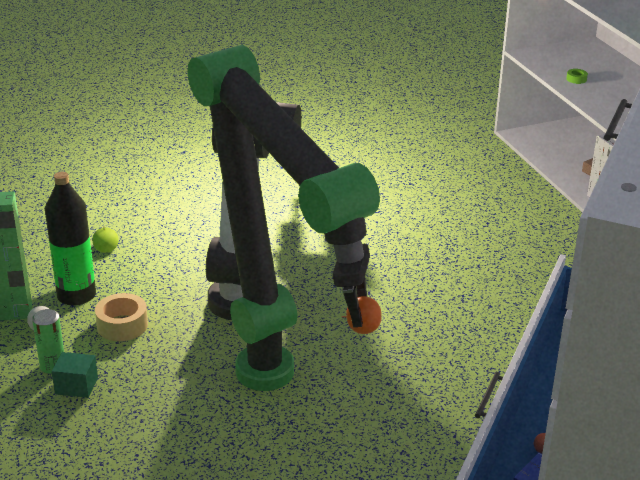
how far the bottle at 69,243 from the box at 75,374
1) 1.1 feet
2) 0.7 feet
1) 1.1 feet
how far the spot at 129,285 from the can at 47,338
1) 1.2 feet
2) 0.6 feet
1) 1.2 feet
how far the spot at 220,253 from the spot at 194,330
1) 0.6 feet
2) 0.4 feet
1) 0.6 feet
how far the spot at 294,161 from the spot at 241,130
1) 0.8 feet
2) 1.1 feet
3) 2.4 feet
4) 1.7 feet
1) 0.8 feet
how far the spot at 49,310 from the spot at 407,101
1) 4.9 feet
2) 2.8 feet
1) 4.9 feet
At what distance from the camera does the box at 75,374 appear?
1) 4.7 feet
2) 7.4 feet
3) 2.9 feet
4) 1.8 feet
2) 7.4 feet
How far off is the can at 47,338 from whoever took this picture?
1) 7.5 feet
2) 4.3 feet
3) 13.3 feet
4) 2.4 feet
1) 7.5 feet
